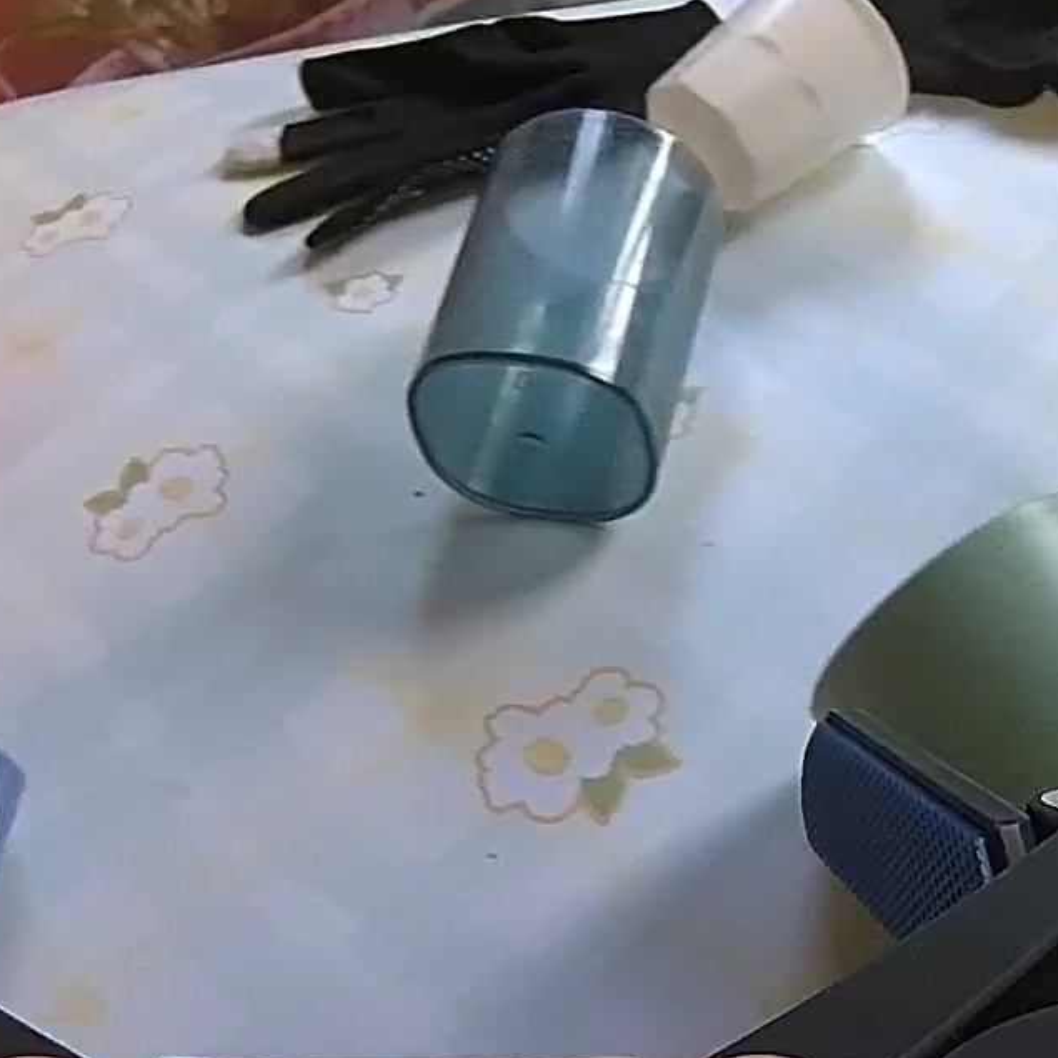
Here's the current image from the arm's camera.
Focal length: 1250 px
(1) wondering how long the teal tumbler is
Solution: 110 millimetres.
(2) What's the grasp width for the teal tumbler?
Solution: 62 millimetres.
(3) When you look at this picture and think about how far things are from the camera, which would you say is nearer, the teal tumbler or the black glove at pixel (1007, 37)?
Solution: The teal tumbler.
